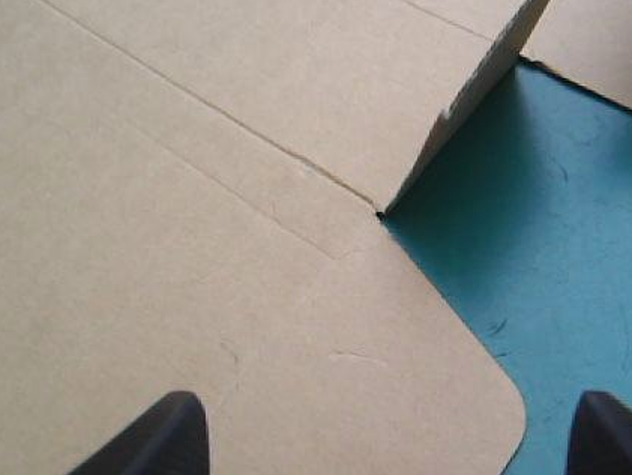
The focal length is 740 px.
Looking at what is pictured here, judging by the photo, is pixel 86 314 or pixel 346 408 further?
pixel 86 314

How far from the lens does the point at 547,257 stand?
10.87 inches

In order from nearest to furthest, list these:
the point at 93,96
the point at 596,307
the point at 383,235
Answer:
the point at 596,307 < the point at 383,235 < the point at 93,96

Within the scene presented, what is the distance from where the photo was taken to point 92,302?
1.012 ft

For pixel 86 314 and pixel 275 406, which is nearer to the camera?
pixel 275 406

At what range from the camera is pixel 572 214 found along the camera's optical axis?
0.926ft

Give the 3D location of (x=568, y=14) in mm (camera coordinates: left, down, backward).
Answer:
(-113, -100, -328)

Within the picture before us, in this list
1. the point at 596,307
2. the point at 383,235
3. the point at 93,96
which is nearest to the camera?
the point at 596,307

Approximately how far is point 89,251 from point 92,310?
27 mm

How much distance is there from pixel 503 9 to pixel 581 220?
4.45 inches

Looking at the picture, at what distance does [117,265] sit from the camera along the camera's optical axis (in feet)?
1.03

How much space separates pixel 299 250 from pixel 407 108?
80mm

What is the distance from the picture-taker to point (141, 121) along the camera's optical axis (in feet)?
1.14

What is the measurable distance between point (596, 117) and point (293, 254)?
0.14 m

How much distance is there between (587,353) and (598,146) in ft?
0.29

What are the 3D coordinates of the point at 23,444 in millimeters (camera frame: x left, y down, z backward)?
(108, 77, -287)

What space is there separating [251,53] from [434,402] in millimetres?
187

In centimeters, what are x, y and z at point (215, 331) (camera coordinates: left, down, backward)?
(3.9, 3.6, -29.1)

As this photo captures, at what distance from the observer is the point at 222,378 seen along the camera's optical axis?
0.924 ft

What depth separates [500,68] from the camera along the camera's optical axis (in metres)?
0.29

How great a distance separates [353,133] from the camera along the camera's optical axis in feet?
1.05

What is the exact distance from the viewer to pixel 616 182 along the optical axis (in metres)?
0.28

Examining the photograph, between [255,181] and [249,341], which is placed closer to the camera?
[249,341]
